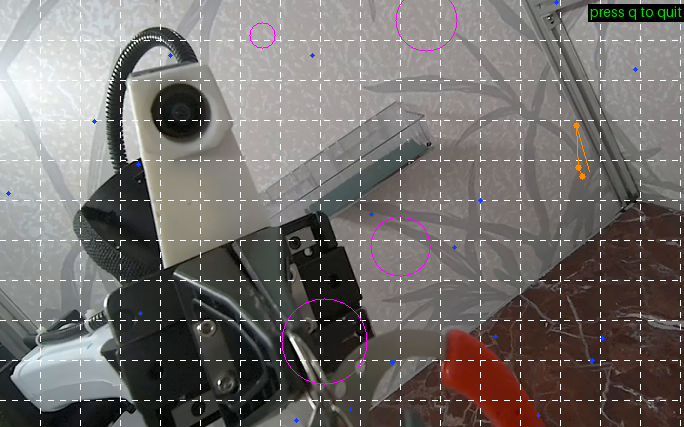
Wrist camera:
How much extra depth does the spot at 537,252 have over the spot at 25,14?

The depth of the spot at 537,252 exceeds that of the spot at 25,14 by 200mm.

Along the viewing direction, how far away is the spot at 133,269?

The spot at 133,269 appears at a camera distance of 244mm.

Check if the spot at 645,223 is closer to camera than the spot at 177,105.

Nope.

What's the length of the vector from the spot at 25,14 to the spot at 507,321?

The vector from the spot at 25,14 to the spot at 507,321 has a length of 892mm.

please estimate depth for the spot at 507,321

The distance from the camera to the spot at 507,321 is 725mm.

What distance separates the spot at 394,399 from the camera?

Relative to the camera, the spot at 394,399 sits at a depth of 751mm.

